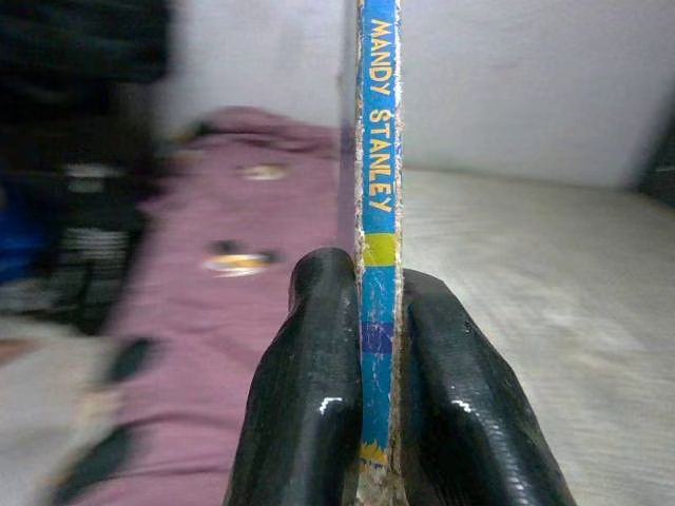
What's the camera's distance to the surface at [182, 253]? 83.6 centimeters.
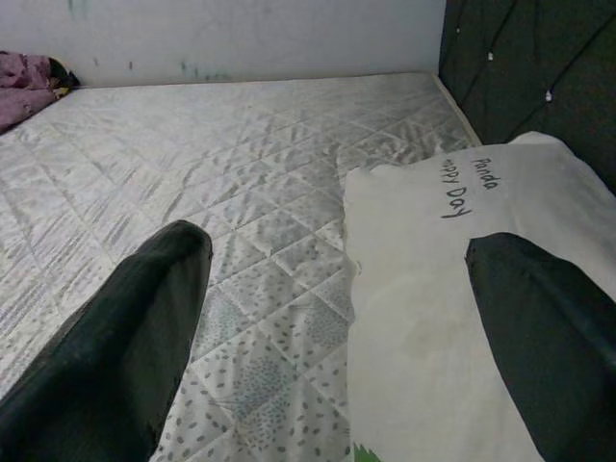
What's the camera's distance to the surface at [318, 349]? 50.1 centimeters.
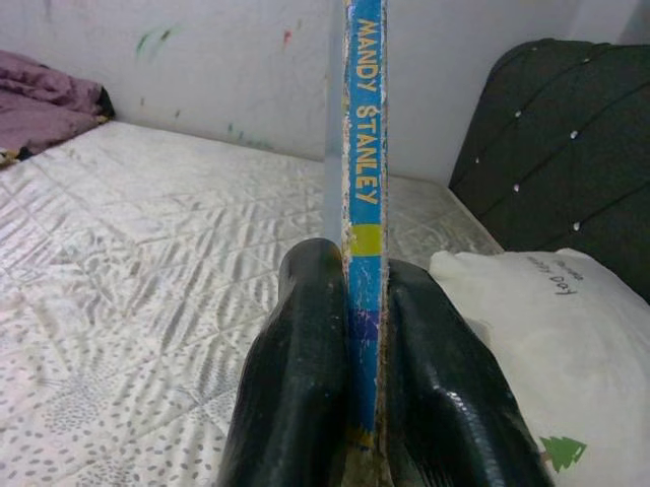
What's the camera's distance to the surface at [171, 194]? 101.3 centimeters.
